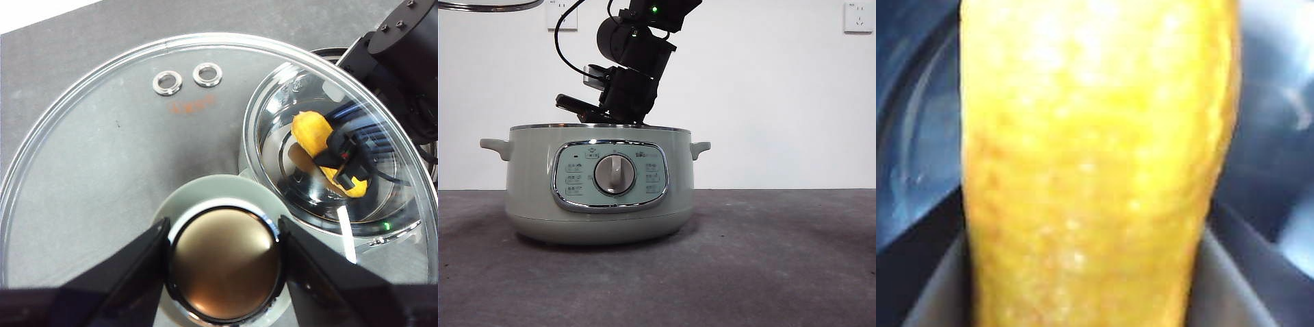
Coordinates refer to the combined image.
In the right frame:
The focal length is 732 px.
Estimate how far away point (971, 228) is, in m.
0.104
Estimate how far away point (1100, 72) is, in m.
0.089
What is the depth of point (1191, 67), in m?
0.092
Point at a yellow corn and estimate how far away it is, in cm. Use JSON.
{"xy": [1100, 142], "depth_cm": 9.1}
